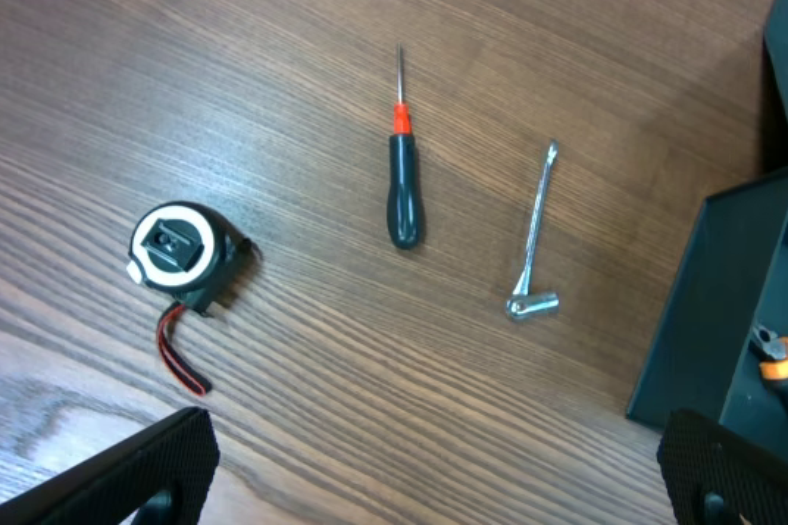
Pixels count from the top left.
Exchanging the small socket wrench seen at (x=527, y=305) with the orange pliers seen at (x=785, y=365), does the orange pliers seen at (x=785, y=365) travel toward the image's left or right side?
Left
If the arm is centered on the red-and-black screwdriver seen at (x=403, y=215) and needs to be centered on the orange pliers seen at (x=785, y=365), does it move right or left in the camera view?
Right
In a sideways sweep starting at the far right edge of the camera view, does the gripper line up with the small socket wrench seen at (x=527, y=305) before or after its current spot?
Before
